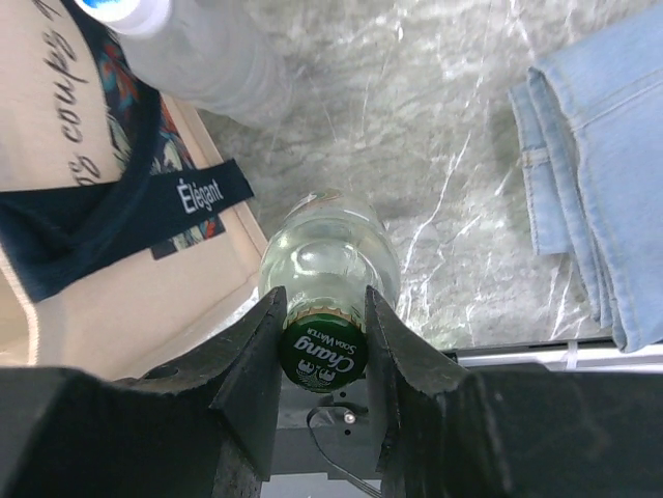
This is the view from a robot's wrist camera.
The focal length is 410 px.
The estimated depth of the spot at pixel (275, 161) from the camera is 36.2 centimeters.
Along the camera's viewing axis, the spot at pixel (293, 464) is 6.9 centimeters out.
Along the optical axis, the spot at pixel (454, 346) lies beyond the spot at pixel (528, 25) by 5.4 centimeters.
Looking through the camera, the spot at pixel (49, 229) is about 13.7 centimeters away.
The spot at pixel (454, 346) and the spot at pixel (395, 204) sit about 14.3 centimeters from each other.
Comparing how far the spot at pixel (395, 204) and the spot at pixel (609, 385) are from the camera, the farther is the spot at pixel (395, 204).
